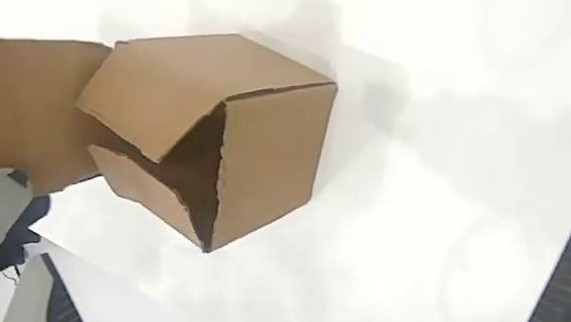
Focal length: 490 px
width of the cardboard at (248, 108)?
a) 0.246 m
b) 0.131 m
b) 0.131 m
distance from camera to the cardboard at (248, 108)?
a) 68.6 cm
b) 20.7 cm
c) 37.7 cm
b) 20.7 cm
